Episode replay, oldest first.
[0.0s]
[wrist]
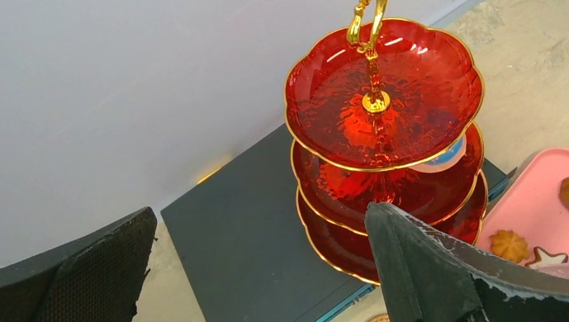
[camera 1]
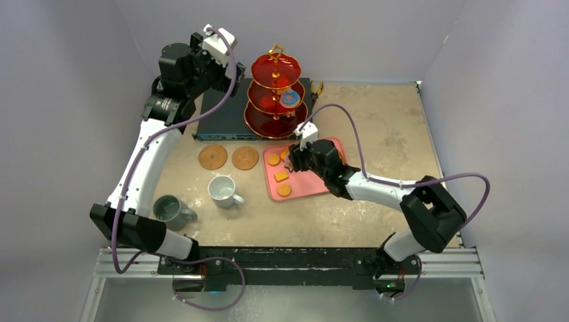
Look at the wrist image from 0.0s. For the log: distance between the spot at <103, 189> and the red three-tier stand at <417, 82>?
19.8 inches

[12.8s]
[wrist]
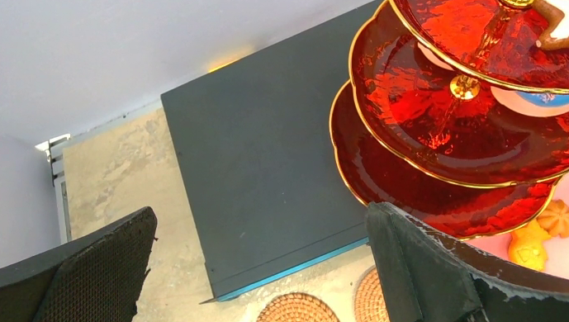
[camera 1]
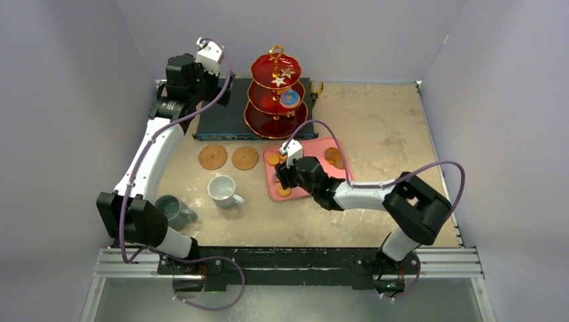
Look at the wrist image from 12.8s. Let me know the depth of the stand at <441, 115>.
11.3 inches

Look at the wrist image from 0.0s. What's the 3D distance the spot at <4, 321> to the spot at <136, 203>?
23.7 inches

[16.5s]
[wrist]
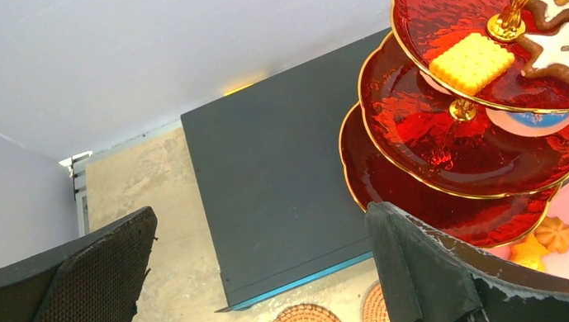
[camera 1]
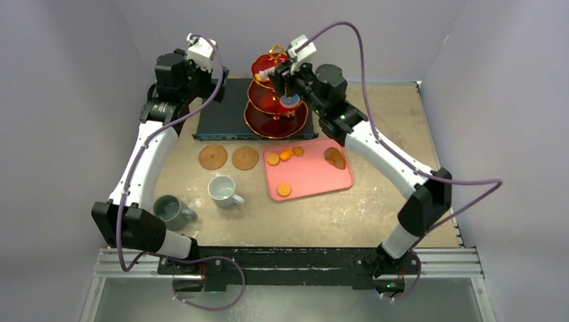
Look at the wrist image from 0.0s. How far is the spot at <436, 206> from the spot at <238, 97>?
14.2 inches

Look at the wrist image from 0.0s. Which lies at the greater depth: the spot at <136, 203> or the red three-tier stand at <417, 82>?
the spot at <136, 203>

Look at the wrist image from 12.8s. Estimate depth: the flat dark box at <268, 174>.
17.0 inches

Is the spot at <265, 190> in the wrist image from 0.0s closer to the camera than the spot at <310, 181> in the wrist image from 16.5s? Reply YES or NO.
NO

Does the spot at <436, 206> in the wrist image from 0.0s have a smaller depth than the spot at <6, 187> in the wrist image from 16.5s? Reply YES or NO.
YES

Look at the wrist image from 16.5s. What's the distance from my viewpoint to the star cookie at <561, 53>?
8.3 inches

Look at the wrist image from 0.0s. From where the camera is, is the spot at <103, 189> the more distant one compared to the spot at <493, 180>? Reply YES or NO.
YES

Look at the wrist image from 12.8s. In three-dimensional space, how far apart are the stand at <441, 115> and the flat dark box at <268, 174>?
8.4 inches

